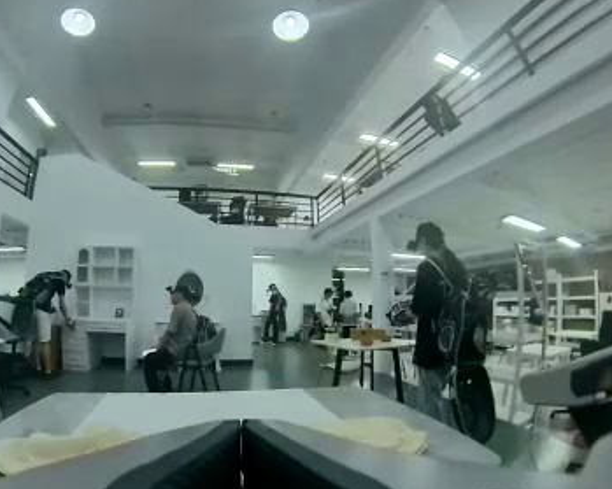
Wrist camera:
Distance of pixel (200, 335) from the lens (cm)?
249.3
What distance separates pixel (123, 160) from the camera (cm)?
724.8
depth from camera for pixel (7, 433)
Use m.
0.266
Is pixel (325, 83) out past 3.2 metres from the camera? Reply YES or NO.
YES.
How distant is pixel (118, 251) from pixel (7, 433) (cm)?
383.5
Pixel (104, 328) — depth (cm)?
285.1
